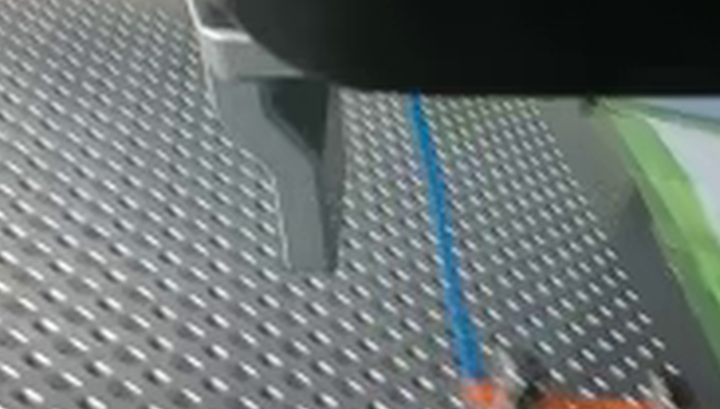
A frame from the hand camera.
The spot at pixel (277, 281) — depth? I need it in millimeters. -> 503
At what distance from the camera does the spot at pixel (151, 194) appear? I need it in millimeters. -> 543
Estimate the distance between the camera and the spot at pixel (422, 214). I need it in millimeters. -> 592
Distance of the spot at pixel (537, 336) from the lens? I need it in millimeters. -> 518
